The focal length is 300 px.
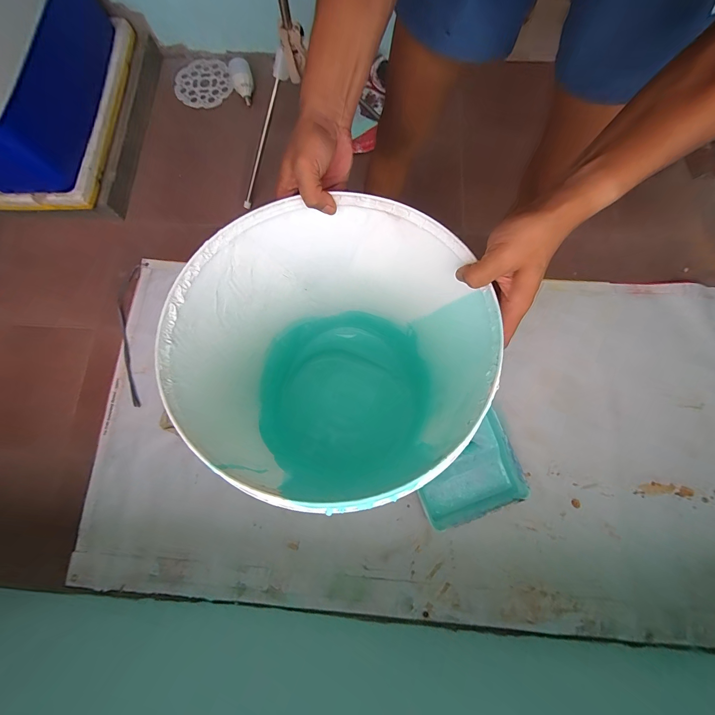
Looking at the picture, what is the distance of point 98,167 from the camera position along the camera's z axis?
0.867m

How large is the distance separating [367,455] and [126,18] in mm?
1440

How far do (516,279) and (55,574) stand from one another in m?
1.327

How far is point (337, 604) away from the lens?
29.72 inches

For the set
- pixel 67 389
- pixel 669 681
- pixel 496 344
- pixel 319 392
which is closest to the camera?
pixel 496 344

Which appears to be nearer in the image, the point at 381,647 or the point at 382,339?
the point at 382,339

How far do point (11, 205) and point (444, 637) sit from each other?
158.9 centimetres

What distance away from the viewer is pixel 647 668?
738 mm

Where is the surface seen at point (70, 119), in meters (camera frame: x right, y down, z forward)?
(-0.918, -0.763, 0.975)

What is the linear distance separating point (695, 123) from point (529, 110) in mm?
723

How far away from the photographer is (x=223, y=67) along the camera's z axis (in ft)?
3.407

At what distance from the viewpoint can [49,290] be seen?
94.8cm

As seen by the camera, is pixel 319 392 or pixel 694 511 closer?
pixel 319 392

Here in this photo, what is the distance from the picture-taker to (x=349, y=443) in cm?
53.5

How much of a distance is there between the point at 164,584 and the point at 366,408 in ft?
2.363

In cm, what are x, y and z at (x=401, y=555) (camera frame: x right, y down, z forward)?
(11.5, 51.1, 78.8)

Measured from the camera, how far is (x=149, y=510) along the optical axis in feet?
2.564

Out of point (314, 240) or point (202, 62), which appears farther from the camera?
point (202, 62)

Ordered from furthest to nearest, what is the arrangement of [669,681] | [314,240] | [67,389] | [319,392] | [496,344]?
[67,389]
[669,681]
[319,392]
[314,240]
[496,344]

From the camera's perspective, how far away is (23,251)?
89.8cm

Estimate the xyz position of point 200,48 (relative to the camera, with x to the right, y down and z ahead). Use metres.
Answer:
(-0.518, -1.020, 1.005)

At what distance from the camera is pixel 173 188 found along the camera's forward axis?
1000 mm

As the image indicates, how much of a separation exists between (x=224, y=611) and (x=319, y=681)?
0.283 m
